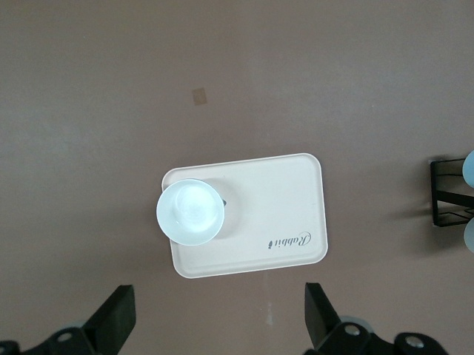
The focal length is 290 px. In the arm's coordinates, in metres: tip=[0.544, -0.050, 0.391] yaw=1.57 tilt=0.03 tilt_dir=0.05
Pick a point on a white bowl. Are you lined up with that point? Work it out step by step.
White bowl: at (189, 207)
Spot straight below the gripper: (233, 188)
Offset right in the image ≈ -0.083 m
Offset up in the image ≈ -0.031 m
Image right, in the arm's axes = (cos(yaw), sin(yaw)) = (cos(1.57), sin(1.57)) = (0.001, 1.000)
Image up, in the arm's axes = (-sin(yaw), cos(yaw)) = (-1.000, 0.001)
Move = offset right × image right + offset up × image up = -0.083 × (0.001, 1.000) + (-0.031) × (-1.000, 0.001) = (0.031, -0.083) m
Target = tip + move = (0.544, -0.050) + (0.031, -0.083) = (0.575, -0.133) m
Distance to move = √(0.031² + (-0.083)²) = 0.089 m
Lined up (within 0.02 m)? 0.089 ≥ 0.02, so no
